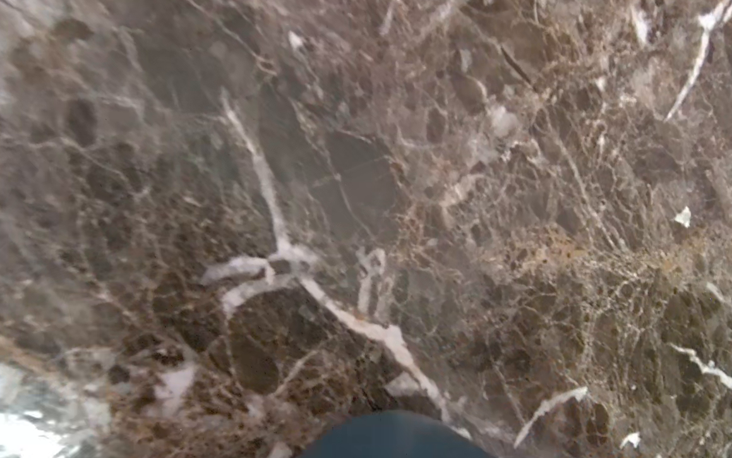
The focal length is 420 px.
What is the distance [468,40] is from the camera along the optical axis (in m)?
0.154

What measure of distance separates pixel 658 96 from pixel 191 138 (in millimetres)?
191

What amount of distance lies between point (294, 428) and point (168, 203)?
2.96 inches

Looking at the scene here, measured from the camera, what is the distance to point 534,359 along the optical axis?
0.167 m

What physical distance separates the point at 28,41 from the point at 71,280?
5.5 centimetres

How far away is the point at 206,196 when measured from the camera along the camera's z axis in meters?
0.125

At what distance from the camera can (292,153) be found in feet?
0.436

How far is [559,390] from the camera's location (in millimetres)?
172

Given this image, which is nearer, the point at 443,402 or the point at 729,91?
the point at 443,402

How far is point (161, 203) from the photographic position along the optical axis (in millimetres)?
121

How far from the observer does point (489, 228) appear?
0.520ft

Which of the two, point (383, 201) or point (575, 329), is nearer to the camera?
point (383, 201)

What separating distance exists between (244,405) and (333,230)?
58 millimetres

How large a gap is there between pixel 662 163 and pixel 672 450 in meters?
0.134

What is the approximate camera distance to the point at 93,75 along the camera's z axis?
4.55 inches

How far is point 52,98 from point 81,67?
10 mm

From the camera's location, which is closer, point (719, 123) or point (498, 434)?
point (498, 434)

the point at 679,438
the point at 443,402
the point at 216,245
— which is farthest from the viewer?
the point at 679,438

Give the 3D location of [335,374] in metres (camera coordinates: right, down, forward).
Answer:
(-0.010, 0.046, 0.138)

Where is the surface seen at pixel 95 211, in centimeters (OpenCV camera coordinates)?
(-7.1, -0.4, 11.5)

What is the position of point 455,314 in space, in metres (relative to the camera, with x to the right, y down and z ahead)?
(0.033, 0.030, 0.154)

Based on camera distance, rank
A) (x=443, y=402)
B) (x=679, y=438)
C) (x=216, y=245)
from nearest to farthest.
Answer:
(x=216, y=245), (x=443, y=402), (x=679, y=438)

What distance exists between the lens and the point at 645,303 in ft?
0.621
